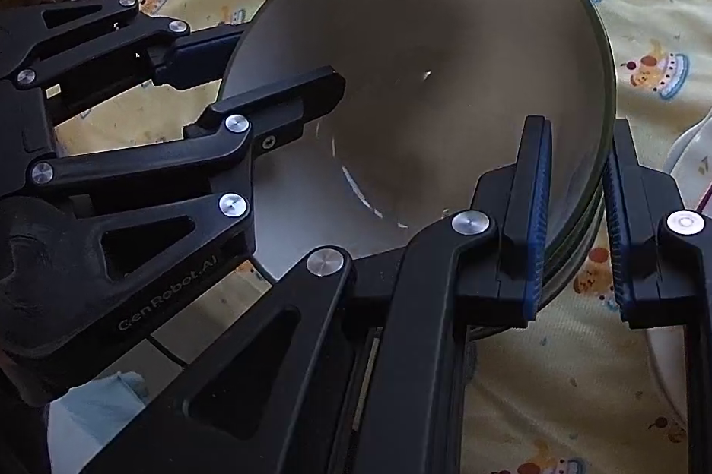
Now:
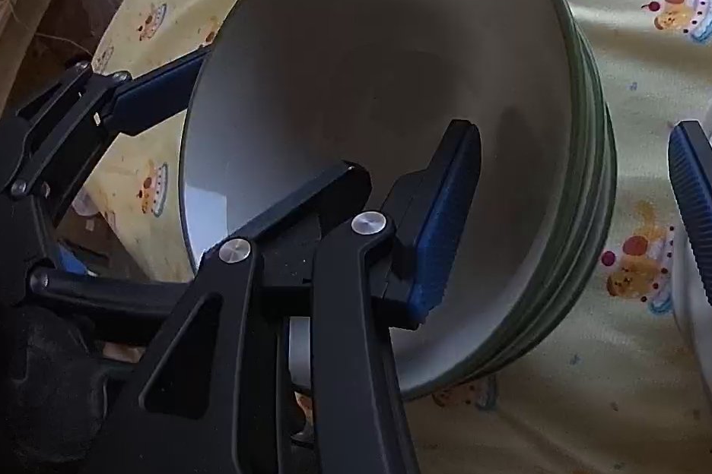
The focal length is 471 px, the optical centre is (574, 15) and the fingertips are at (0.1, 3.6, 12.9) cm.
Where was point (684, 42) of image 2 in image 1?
[653, 99]
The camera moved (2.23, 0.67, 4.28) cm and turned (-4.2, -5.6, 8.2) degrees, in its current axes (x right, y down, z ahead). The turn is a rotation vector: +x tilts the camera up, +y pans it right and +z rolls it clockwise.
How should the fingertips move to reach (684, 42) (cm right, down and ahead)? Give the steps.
Same point in image 1: (653, 99)
Lens distortion: small
Corrected for the turn = (653, 99) rotated by (4.2, 5.6, -8.2) degrees = (709, 50)
Shift in x = 709 - 684 = 25 px
Pixels from centre = 709 - 574 = 135 px
Depth = (focal length * move right - pixels from centre * move ahead) / shift = (471 * 2.23 - 135 * 4.28) / 25 = (1050.33 - 577.8) / 25 = 472.53 / 25 = 18.9 cm
Right of the camera = (x - centre x) * depth / focal length = (684 - 574) * 18.9 / 471 = 4.4 cm
Down from the camera = (y - centre y) * depth / focal length = (42 - 15) * 18.9 / 471 = 1.1 cm
Offset = (right, down, depth) - fingertips = (4.4, 1.1, 18.9) - (0.1, 3.6, 12.9) = (4.3, -2.5, 6.0) cm
If I closed now, would that point be between the fingertips? no
